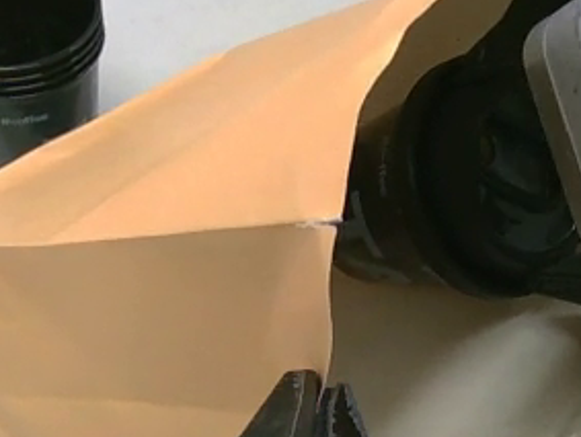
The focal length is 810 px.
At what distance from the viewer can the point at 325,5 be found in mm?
600

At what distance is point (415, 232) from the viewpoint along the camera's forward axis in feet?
0.901

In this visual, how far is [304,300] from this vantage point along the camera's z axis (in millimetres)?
143

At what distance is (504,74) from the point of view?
25.7 centimetres

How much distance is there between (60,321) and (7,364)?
0.148 feet

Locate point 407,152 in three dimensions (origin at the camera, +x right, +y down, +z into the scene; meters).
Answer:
(0.040, -0.022, 0.276)

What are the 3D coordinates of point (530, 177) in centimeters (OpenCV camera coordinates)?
(8.2, -1.4, 27.2)

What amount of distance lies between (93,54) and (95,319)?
246 millimetres

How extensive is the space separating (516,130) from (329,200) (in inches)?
6.13

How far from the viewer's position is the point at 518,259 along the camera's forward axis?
268 mm

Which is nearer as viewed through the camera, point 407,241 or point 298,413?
point 298,413

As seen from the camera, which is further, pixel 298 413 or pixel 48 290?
pixel 48 290

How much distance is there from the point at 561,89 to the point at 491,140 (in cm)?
14.5

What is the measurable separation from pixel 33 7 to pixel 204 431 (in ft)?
1.063

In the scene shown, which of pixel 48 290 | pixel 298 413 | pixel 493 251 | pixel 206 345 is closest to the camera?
pixel 298 413

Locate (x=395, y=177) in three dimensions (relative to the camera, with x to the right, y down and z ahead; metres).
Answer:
(0.036, -0.014, 0.277)

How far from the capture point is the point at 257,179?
0.150 metres

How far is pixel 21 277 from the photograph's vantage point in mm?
204

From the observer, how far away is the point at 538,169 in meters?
0.274

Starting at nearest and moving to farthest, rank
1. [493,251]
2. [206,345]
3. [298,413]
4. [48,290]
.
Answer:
1. [298,413]
2. [206,345]
3. [48,290]
4. [493,251]

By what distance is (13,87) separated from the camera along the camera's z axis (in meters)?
0.390

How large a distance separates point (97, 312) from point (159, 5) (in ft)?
1.397

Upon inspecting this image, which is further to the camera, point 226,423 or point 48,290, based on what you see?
point 48,290
